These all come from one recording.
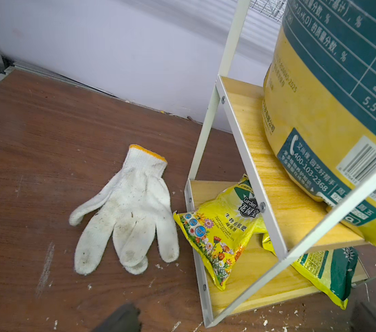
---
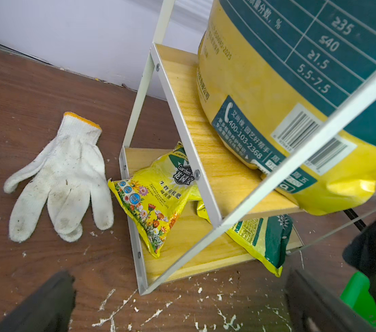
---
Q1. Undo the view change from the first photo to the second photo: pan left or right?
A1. Left

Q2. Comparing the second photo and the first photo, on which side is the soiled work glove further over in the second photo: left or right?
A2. Left

